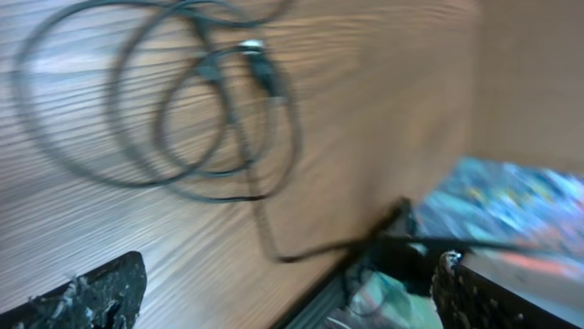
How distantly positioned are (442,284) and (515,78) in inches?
34.81

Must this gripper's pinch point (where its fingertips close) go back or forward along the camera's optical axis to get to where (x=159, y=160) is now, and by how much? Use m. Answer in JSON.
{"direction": "forward", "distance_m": 0.161}

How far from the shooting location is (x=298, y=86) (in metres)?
0.355

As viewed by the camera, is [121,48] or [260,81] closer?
[121,48]

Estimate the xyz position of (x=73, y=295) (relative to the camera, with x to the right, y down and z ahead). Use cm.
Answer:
(-4.9, 2.9, 6.5)

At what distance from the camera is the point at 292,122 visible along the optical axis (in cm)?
36.0

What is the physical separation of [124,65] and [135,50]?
0.014 meters

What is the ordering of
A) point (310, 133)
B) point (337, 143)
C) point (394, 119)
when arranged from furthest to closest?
point (394, 119), point (337, 143), point (310, 133)

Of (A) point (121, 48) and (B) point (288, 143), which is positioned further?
(B) point (288, 143)

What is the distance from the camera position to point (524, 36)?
27.90 inches

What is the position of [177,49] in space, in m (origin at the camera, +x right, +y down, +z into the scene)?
(-0.097, -0.097, 0.248)

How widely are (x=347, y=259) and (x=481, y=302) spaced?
0.450 metres

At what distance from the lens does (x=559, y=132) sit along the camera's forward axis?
73.5 centimetres

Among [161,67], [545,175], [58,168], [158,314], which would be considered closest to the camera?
[58,168]

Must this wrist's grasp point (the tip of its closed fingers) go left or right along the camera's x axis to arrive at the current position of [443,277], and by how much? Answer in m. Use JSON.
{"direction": "right", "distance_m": 0.047}

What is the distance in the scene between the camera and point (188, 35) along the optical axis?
25.2cm

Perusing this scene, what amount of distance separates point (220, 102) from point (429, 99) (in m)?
0.503

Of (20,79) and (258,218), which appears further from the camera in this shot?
(258,218)

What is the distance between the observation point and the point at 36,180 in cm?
20.0

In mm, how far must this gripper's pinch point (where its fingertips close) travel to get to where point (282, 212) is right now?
284

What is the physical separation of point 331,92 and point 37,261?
0.344 m

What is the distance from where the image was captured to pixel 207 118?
280mm

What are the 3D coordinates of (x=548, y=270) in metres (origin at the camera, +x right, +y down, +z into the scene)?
(0.298, 0.122, 0.341)

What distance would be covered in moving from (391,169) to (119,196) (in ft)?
1.520

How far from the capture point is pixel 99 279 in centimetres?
7.3

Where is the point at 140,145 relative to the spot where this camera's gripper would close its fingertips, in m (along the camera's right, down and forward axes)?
(-0.124, -0.050, 0.148)

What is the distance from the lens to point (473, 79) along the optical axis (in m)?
0.804
